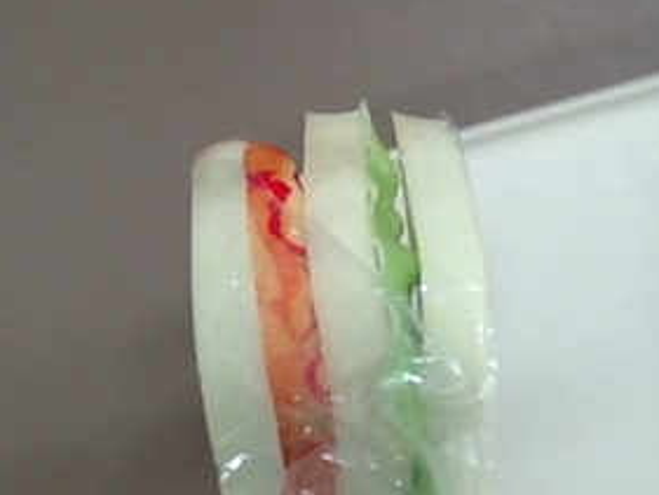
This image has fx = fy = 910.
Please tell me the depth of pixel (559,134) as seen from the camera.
32.2 cm
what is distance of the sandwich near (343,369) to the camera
13.3 cm
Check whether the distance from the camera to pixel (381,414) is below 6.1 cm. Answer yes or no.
no
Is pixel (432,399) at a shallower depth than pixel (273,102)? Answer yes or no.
yes
